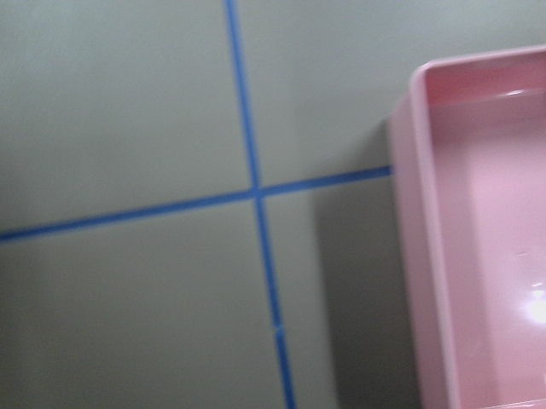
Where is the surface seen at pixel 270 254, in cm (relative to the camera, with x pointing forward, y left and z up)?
(39.4, 0.3, -4.7)

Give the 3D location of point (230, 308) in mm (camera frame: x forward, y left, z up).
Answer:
(394, 42, -101)

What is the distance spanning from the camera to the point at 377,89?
0.395 m

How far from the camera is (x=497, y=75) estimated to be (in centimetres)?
33.6

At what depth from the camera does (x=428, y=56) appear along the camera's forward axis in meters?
0.395

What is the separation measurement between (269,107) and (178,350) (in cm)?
25.8

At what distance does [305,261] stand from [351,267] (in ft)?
0.151

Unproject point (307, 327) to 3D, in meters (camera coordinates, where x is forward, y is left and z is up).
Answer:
(0.393, -0.034, -0.120)

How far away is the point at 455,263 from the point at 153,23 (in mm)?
383

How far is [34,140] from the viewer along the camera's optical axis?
1.304ft

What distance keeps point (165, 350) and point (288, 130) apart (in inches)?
9.87

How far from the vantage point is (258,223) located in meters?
0.395

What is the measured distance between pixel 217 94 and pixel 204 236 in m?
0.143

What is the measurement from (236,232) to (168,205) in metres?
0.073

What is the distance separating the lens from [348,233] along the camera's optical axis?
394 millimetres

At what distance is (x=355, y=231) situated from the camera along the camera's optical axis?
39.4 cm

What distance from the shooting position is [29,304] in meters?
0.395

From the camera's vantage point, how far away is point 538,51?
0.298 meters
